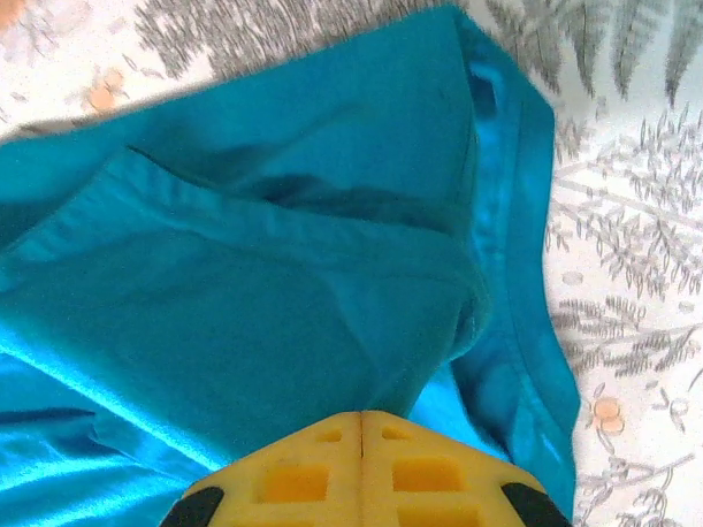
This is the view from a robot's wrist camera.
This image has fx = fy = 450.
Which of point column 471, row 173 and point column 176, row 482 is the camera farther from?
point column 176, row 482
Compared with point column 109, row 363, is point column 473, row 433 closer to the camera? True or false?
false
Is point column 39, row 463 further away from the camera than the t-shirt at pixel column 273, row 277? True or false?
true
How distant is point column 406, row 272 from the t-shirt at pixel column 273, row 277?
51 mm
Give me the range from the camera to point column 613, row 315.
189 mm
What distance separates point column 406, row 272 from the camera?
172 mm
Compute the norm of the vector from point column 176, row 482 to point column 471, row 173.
204 mm
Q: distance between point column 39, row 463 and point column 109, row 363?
139 mm
